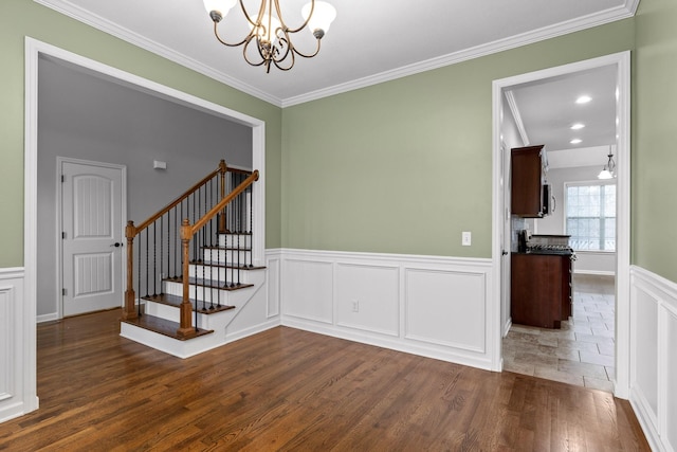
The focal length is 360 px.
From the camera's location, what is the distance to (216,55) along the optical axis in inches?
126

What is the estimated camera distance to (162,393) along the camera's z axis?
8.34 ft

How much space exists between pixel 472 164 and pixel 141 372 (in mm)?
3215

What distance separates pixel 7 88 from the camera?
2.20 meters

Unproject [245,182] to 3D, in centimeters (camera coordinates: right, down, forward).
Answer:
(-99, -47, 388)

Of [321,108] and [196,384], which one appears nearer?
[196,384]

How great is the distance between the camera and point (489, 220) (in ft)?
9.93

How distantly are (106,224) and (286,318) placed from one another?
2.89m

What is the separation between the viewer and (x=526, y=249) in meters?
4.99

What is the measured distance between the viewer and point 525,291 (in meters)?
4.36

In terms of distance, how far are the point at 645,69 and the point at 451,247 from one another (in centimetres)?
175

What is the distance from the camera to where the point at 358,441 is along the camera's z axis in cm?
201

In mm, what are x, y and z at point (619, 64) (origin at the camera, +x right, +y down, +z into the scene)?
(1964, -1132, 2531)

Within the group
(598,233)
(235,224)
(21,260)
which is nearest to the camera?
(21,260)

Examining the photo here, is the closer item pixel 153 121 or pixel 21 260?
pixel 21 260

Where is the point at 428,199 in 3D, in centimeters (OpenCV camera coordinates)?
(83, -24, 333)

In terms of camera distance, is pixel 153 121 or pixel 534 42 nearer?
pixel 534 42

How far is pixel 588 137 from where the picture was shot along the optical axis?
597cm

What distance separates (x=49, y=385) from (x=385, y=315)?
2.74m

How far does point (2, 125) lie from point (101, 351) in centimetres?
211

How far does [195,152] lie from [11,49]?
3893 millimetres

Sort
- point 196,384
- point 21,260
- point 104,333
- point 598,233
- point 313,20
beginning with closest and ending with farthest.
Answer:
point 313,20, point 21,260, point 196,384, point 104,333, point 598,233

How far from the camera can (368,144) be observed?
12.2 ft
